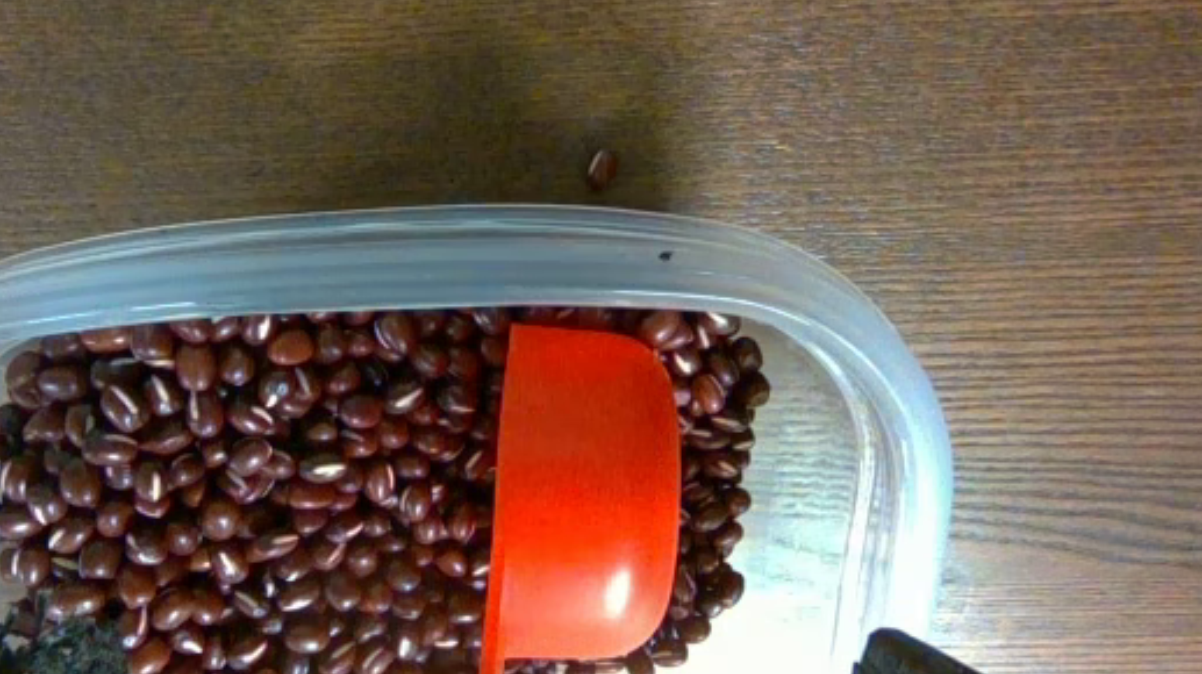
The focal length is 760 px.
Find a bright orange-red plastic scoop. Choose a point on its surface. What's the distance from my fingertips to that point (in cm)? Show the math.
Where the fingertips would meet: at (496, 661), depth ≈ 9.5 cm
Bright orange-red plastic scoop: at (589, 433), depth ≈ 11.5 cm
Forward = object depth − fingertip depth = 11.5 − 9.5 = 2.0 cm
Right of the fingertips ≈ 1.4 cm
Down from the fingertips ≈ -2.7 cm
Straight-line distance = √(forward² + right² + down²) = √(2.0² + 1.4² + (-2.7)²) = 3.6 cm
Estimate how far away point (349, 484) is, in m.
0.129
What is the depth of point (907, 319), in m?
0.172
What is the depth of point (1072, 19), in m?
0.149
